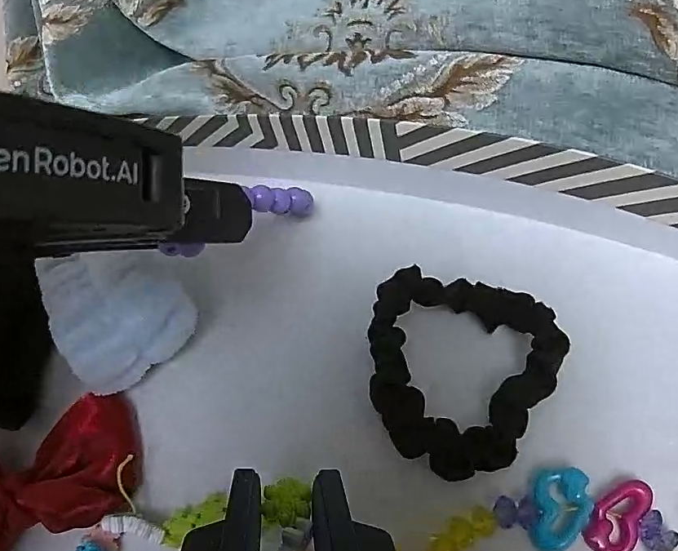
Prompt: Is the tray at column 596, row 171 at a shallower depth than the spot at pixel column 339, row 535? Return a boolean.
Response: false

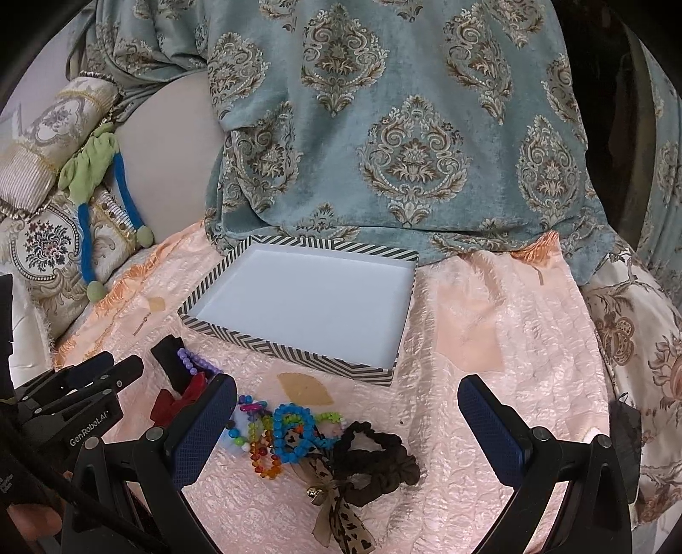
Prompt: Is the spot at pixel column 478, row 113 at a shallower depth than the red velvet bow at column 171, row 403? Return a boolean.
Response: false

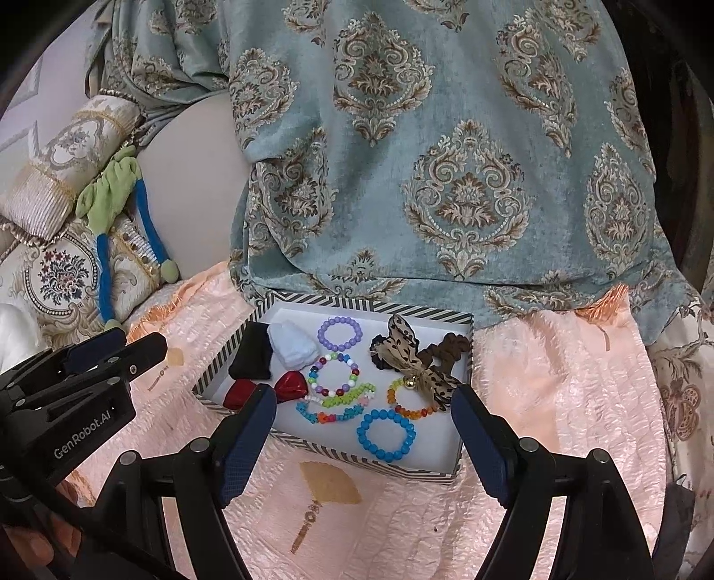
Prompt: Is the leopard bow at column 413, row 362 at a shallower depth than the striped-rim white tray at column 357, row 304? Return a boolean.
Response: true

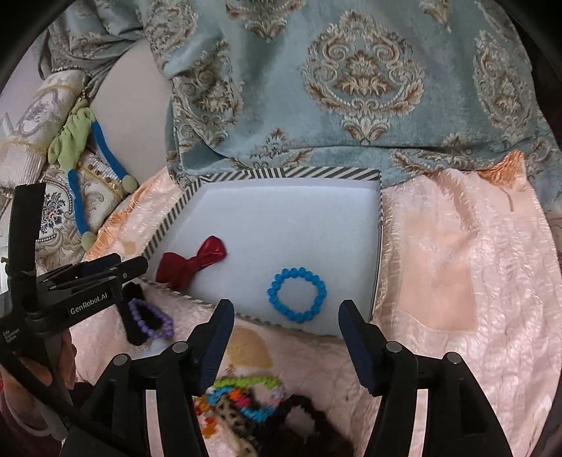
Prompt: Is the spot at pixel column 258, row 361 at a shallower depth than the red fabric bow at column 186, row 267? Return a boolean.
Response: true

